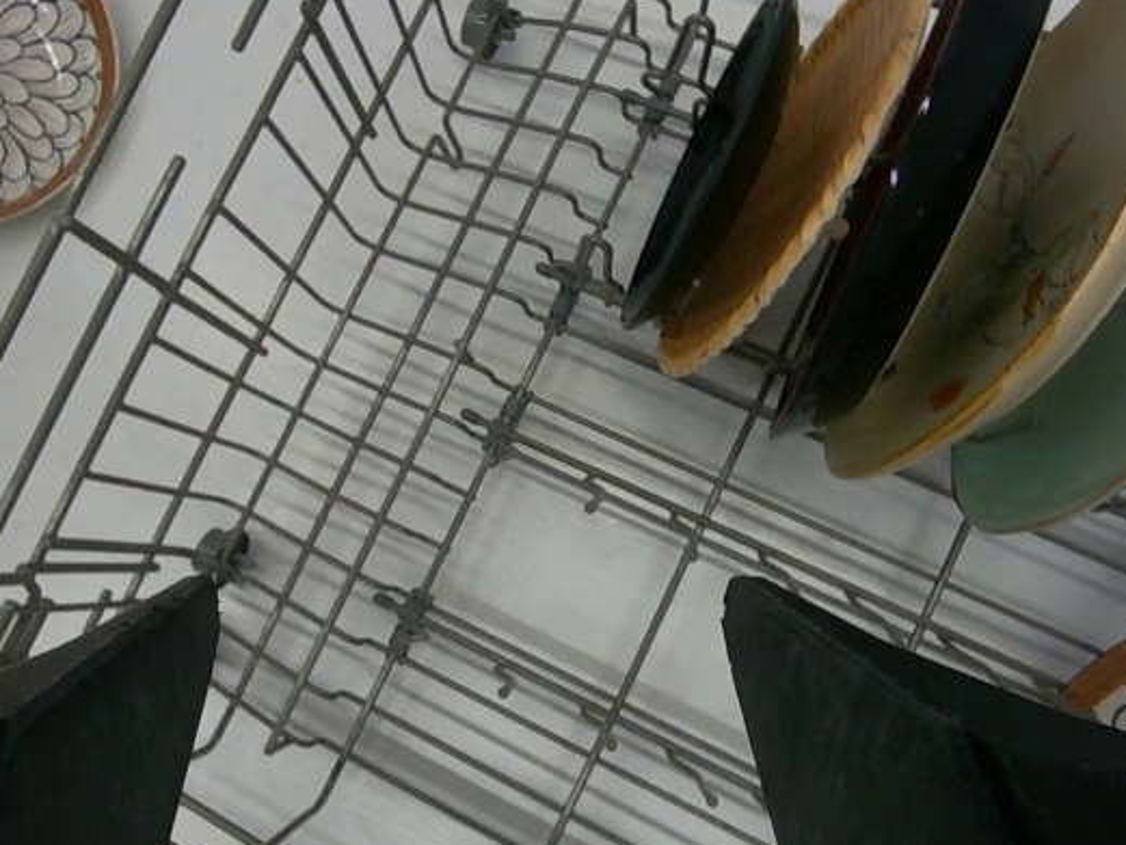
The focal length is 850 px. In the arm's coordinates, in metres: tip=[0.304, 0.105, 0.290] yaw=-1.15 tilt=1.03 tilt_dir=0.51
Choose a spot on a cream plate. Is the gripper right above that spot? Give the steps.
Cream plate: pixel (1055, 234)
Where the gripper would land: (557, 614)
Gap right in the picture ≈ 0.150 m
Gap up in the picture ≈ 0.098 m
Picture right, in the arm's axes = (cos(yaw), sin(yaw)) = (cos(-1.15), sin(-1.15)) = (0.408, -0.913)
Picture up, in the arm's axes = (-sin(yaw), cos(yaw)) = (0.913, 0.408)
Move = gap right × picture right + gap up × picture up = 0.150 × (0.408, -0.913) + 0.098 × (0.913, 0.408) = (0.151, -0.097) m
New position = tip + move = (0.304, 0.105) + (0.151, -0.097) = (0.455, 0.008) m
Distance to move = √(0.151² + (-0.097)²) = 0.179 m
Lined up (within 0.02 m)? 0.179 ≥ 0.02, so no
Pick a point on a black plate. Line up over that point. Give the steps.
Black plate: pixel (733, 135)
Where the gripper would land: (557, 614)
Gap right in the picture ≈ 0.076 m
Gap up in the picture ≈ 0.165 m
Picture right, in the arm's axes = (cos(yaw), sin(yaw)) = (cos(-1.15), sin(-1.15)) = (0.408, -0.913)
Picture up, in the arm's axes = (-sin(yaw), cos(yaw)) = (0.913, 0.408)
Move = gap right × picture right + gap up × picture up = 0.076 × (0.408, -0.913) + 0.165 × (0.913, 0.408) = (0.182, -0.002) m
New position = tip + move = (0.304, 0.105) + (0.182, -0.002) = (0.486, 0.103) m
Distance to move = √(0.182² + (-0.002)²) = 0.182 m
Already lined up (within 0.02 m)? 0.182 ≥ 0.02, so no
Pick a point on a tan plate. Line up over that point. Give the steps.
Tan plate: pixel (796, 189)
Where the gripper would land: (557, 614)
Gap right in the picture ≈ 0.090 m
Gap up in the picture ≈ 0.130 m
Picture right, in the arm's axes = (cos(yaw), sin(yaw)) = (cos(-1.15), sin(-1.15)) = (0.408, -0.913)
Picture up, in the arm's axes = (-sin(yaw), cos(yaw)) = (0.913, 0.408)
Move = gap right × picture right + gap up × picture up = 0.090 × (0.408, -0.913) + 0.130 × (0.913, 0.408) = (0.155, -0.029) m
New position = tip + move = (0.304, 0.105) + (0.155, -0.029) = (0.459, 0.076) m
Distance to move = √(0.155² + (-0.029)²) = 0.158 m
Already lined up (within 0.02 m)? 0.158 ≥ 0.02, so no
